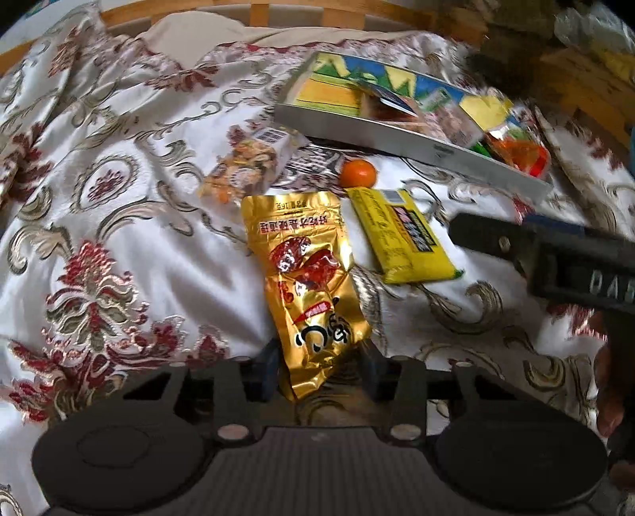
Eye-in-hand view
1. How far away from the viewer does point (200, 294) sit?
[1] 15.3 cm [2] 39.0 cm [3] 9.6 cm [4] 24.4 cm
[1]
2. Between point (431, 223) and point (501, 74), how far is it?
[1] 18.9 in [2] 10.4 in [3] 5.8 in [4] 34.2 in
[1]
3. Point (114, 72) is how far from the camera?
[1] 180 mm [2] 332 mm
[2]
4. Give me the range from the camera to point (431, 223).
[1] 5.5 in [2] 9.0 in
[2]
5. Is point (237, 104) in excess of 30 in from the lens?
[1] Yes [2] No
[2]
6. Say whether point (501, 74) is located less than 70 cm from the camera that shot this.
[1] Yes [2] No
[1]
